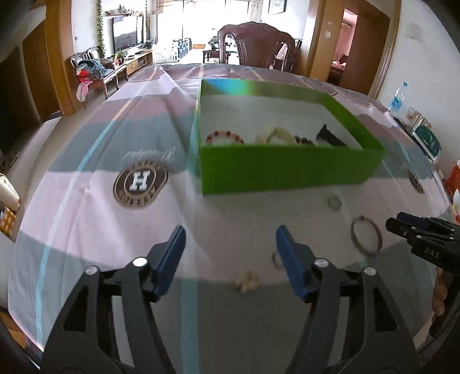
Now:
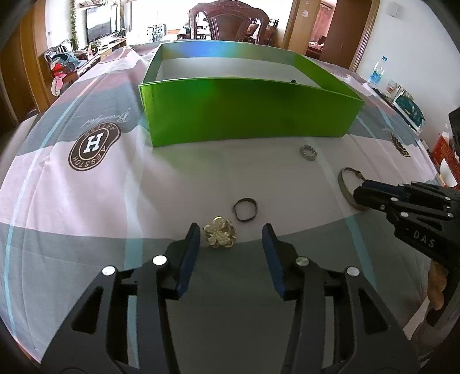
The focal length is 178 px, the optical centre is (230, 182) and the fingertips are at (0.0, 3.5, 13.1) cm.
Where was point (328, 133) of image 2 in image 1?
[352, 181]
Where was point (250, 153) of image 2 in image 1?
[287, 205]
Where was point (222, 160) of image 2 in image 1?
[264, 211]
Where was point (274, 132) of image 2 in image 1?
[308, 184]
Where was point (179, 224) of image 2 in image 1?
[228, 270]
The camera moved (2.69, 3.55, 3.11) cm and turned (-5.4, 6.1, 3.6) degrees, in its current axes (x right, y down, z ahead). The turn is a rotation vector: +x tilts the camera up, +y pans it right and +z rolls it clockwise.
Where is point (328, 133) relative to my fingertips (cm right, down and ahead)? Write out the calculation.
Match in image 1: (352, 181)
Lens distortion: too large to triangulate
Depth by eye ≈ 22.1 cm
Right of the camera ≈ 14.1 cm
Down from the camera ≈ -7.1 cm
Offset = (right, down, depth) − fingertips = (14.1, -7.1, 22.1) − (0.0, 3.5, 13.1) = (14.1, -10.6, 9.0) cm
Would the fingertips close on that exact spot? no
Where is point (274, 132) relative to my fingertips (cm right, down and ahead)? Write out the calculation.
Match in image 1: (308, 184)
Lens distortion: too large to triangulate
Depth by eye ≈ 19.9 cm
Right of the camera ≈ 5.2 cm
Down from the camera ≈ -5.9 cm
Offset = (right, down, depth) − fingertips = (5.2, -5.9, 19.9) − (0.0, 3.5, 13.1) = (5.2, -9.4, 6.8) cm
Would the fingertips close on that exact spot? no
